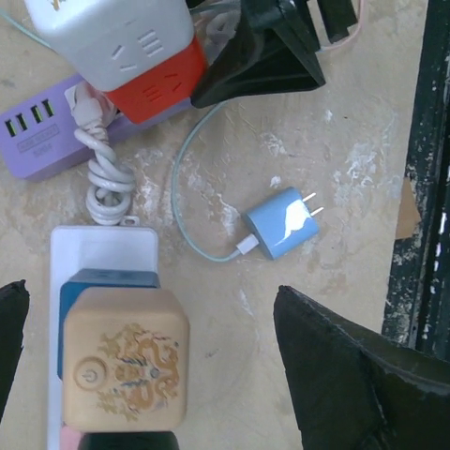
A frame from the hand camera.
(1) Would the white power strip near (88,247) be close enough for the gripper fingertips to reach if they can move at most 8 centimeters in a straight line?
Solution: No.
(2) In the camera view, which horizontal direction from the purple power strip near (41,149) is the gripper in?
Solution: Right.
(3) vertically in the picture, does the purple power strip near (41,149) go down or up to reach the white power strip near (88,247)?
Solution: Down.
